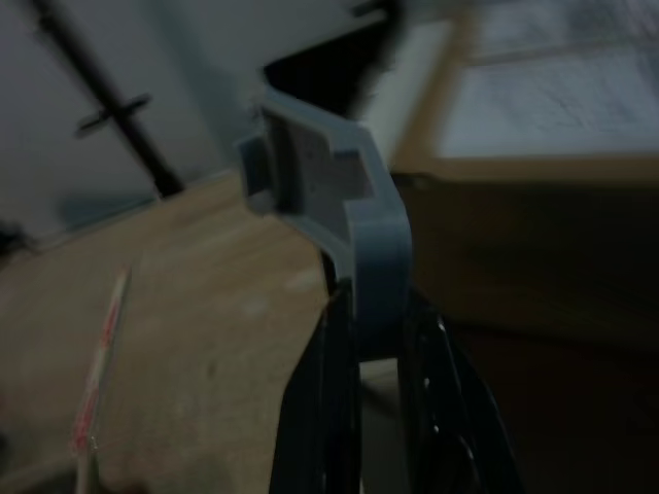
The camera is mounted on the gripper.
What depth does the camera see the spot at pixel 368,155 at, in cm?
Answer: 11 centimeters.
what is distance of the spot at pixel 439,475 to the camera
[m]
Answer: 0.07 meters.
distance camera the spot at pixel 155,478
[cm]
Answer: 26 centimeters.
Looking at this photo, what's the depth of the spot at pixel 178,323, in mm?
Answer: 363 millimeters.
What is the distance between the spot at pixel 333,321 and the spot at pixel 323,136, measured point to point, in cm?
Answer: 6 centimeters.
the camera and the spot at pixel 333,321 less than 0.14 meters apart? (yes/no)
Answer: Yes.
